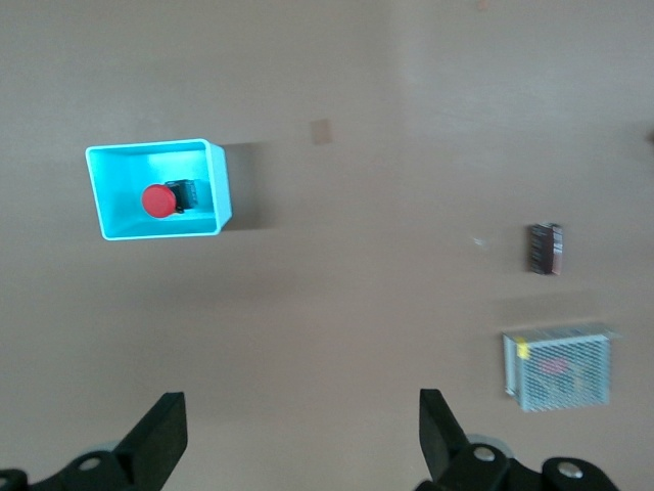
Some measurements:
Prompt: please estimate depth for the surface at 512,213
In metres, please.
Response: about 0.498 m

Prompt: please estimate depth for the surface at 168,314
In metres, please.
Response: about 0.562 m

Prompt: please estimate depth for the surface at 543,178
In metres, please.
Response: about 0.486 m

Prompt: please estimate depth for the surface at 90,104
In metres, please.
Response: about 0.498 m

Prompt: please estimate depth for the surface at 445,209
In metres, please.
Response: about 0.503 m

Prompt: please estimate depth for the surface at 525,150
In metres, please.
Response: about 0.480 m

